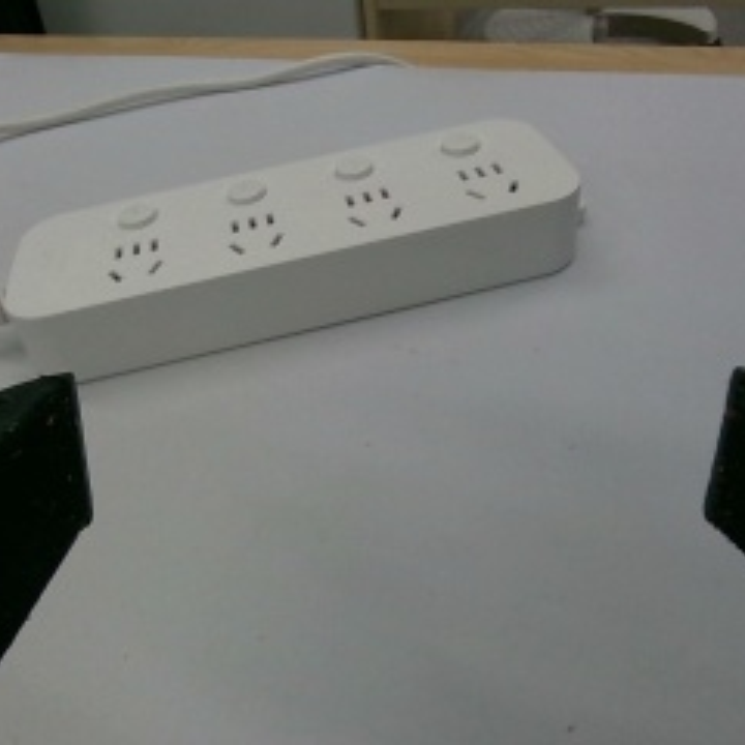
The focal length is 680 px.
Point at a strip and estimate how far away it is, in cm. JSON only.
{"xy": [296, 240], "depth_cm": 22.8}
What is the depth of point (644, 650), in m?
0.147
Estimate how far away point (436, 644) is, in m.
0.154
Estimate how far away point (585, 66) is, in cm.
42.7
